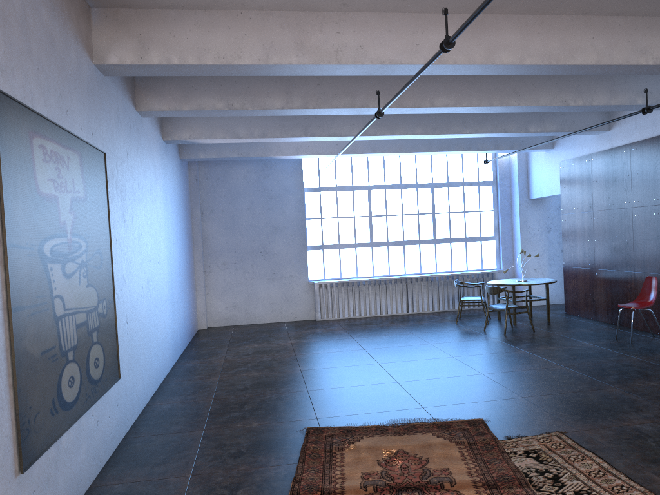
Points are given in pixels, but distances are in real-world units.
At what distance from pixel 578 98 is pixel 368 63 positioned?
3793mm

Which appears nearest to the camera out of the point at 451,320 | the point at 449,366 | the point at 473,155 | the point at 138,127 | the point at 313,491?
the point at 313,491

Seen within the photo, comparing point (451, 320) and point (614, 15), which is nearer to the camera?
point (614, 15)

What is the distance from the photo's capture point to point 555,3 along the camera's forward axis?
18.2 ft

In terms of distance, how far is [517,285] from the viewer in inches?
417

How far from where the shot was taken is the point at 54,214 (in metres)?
3.88

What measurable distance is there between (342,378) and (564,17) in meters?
4.87

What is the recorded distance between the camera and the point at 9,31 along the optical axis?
335 cm

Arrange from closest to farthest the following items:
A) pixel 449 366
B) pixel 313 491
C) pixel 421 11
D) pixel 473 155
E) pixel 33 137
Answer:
pixel 33 137
pixel 313 491
pixel 421 11
pixel 449 366
pixel 473 155

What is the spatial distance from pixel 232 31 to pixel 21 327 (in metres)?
3.35

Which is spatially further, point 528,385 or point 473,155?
point 473,155

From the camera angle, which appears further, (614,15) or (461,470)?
(614,15)

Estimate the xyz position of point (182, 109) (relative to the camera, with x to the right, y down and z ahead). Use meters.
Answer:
(-2.11, -1.86, 7.03)

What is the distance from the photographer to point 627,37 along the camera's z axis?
19.7 ft

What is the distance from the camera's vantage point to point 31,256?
346 centimetres

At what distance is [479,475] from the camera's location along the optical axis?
4.10 metres

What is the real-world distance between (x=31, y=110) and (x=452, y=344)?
278 inches

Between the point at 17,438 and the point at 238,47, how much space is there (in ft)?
12.4

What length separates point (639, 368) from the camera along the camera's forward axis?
707cm

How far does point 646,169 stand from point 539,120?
1.91 meters

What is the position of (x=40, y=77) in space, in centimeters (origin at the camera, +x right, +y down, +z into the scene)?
(-209, -122, 381)

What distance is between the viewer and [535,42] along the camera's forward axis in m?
5.83

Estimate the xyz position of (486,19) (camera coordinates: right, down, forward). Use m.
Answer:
(1.33, -2.42, 5.74)
